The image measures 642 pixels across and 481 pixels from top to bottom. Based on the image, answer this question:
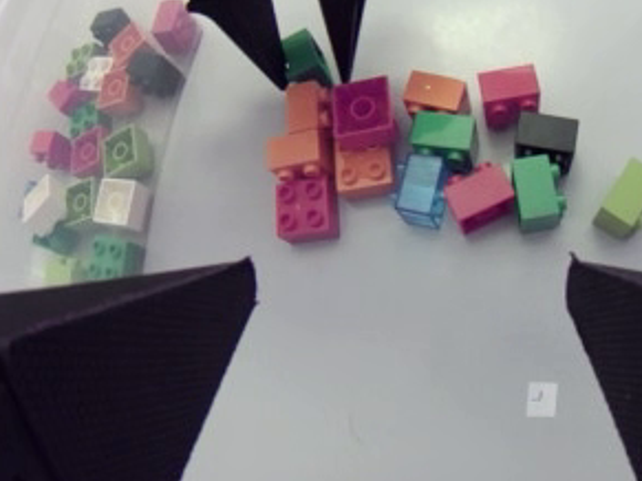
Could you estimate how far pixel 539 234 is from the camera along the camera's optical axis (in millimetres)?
248

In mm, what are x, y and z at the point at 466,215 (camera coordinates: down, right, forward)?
(-11, 70, 234)

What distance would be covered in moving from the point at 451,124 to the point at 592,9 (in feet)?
0.442

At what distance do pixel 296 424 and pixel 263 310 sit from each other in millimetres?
70

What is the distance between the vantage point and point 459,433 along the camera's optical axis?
24.3 centimetres

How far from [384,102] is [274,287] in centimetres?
12.5

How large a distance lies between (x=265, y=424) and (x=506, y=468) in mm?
135

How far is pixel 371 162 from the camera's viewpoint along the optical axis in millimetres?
267

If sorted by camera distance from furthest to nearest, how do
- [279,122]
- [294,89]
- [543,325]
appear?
[279,122] > [294,89] > [543,325]

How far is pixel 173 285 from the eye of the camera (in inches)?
3.16

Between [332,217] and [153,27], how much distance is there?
18.0cm

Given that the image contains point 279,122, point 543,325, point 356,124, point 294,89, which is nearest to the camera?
point 543,325

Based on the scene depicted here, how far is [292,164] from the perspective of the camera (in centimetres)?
27.5

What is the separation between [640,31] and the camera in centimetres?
24.4

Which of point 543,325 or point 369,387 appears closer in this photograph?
point 543,325

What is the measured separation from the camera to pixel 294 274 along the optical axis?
0.295m

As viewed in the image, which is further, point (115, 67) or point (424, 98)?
point (115, 67)

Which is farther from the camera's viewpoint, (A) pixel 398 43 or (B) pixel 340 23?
(A) pixel 398 43

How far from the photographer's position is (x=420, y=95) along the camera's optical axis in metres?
0.255

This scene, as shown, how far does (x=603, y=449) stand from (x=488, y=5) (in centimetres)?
27.9

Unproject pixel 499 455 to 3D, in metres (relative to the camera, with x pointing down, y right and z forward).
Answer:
(0.116, 0.086, 0.233)

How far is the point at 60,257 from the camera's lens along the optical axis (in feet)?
0.848

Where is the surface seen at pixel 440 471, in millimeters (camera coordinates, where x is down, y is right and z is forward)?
(125, 57, 243)
